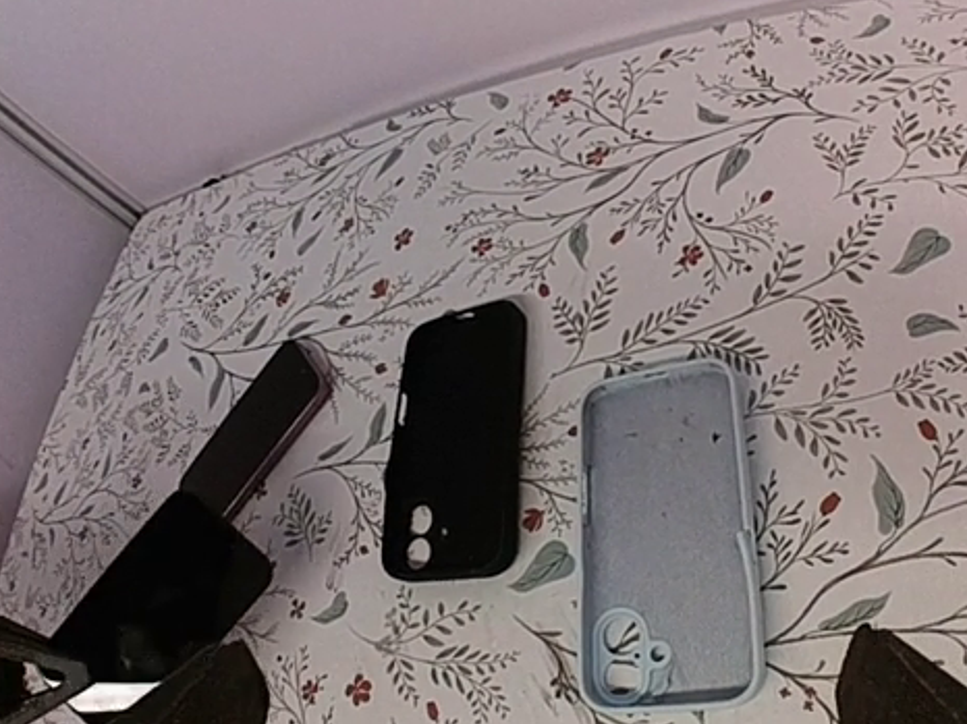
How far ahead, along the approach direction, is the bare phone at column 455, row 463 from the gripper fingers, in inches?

9.0 in

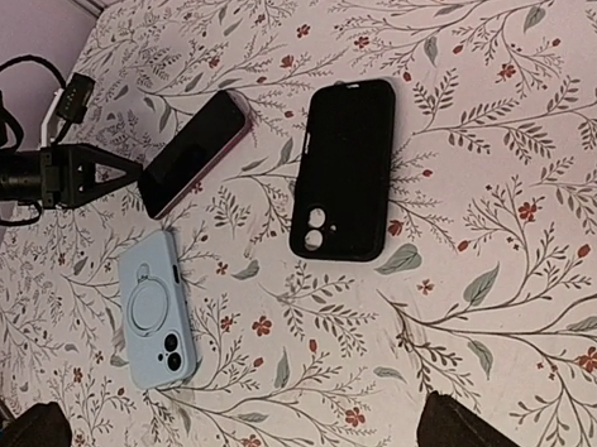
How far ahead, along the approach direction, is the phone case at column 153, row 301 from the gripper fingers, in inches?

10.3 in

